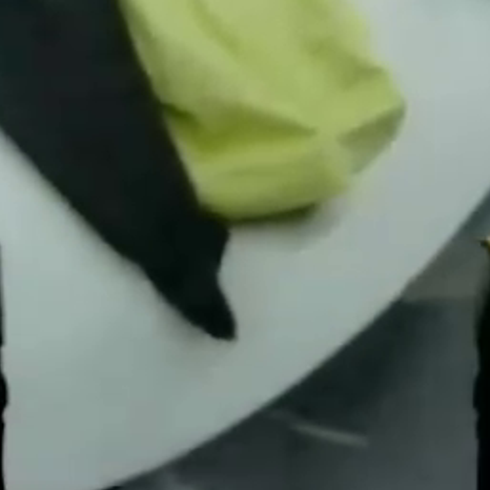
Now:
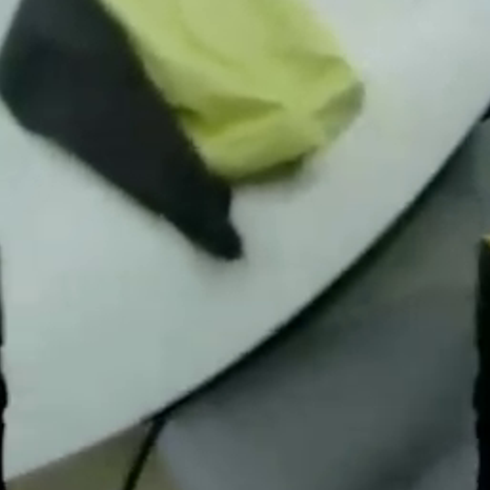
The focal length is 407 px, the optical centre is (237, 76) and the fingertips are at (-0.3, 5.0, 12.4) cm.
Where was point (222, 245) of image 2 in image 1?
[205, 314]
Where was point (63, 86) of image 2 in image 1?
[28, 52]
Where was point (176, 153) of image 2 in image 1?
[158, 170]
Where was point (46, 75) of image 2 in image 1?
[9, 33]
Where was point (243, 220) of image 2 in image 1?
[237, 274]
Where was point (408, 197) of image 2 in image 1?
[431, 252]
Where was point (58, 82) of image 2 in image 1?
[22, 46]
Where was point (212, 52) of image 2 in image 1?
[223, 36]
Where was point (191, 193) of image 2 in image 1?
[173, 230]
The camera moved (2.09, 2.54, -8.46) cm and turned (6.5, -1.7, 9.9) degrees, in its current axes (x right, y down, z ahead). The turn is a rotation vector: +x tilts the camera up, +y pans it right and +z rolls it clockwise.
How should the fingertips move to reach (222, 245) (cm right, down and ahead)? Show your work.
Match in image 1: (205, 314)
Lens distortion: too large to triangulate
Depth by eye ≈ 23.7 cm
Right of the camera ≈ -0.9 cm
Down from the camera ≈ 10.5 cm
Offset = (right, down, depth) - fingertips = (-0.9, 10.5, 23.7) - (-0.3, 5.0, 12.4) = (-0.6, 5.5, 11.3) cm
If I closed now, would that point be between the fingertips? no
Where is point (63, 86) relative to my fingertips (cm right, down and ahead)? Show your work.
Match in image 1: (28, 52)
Lens distortion: significant, but it mostly cancels in the depth
Without the rotation = (28, 52) rotated by (-6.5, 1.7, -9.9) degrees = (45, 133)
Parallax in y = 133 - 86 = 47 px
Pixels from centre = 133 - 76 = 57 px
Depth = (focal length × move down - pixels from centre × move ahead) / parallax = (407 × 2.54 - 57 × (-8.46)) / 47 = (1033.78 - (-482.22)) / 47 = 1516 / 47 = 32.3 cm
Right of the camera ≈ -14.7 cm
Down from the camera ≈ 0.8 cm
Offset = (right, down, depth) - fingertips = (-14.7, 0.8, 32.3) - (-0.3, 5.0, 12.4) = (-14.4, -4.2, 19.9) cm
If I closed now, would that point be between the fingertips? no
